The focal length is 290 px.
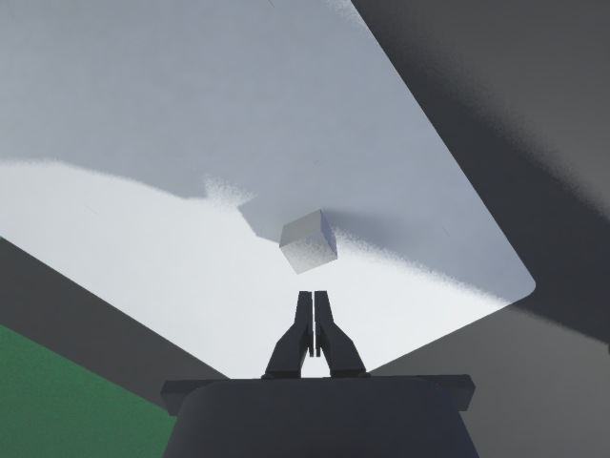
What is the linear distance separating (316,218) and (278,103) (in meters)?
0.074

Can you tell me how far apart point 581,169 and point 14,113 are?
0.357 m

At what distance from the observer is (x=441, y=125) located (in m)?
0.174

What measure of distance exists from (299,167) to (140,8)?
117mm

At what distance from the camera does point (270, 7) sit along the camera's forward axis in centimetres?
14.8

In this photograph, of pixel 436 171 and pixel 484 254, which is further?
pixel 484 254

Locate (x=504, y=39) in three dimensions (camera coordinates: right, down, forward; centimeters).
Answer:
(10.5, -9.9, 15.2)

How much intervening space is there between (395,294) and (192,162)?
18.6cm

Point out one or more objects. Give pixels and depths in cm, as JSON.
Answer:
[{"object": "block", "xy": [308, 242], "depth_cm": 18.4}]

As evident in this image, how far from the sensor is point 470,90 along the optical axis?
0.164 metres

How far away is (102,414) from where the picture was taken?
6.527ft

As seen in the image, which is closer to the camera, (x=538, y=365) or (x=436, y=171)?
(x=436, y=171)

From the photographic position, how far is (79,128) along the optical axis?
18.1cm

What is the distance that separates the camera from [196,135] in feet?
0.595

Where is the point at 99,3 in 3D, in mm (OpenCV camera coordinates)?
(-106, -116, 149)

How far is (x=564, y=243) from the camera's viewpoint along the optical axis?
0.212 meters

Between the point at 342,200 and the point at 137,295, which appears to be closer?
the point at 342,200

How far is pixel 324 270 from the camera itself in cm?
23.1
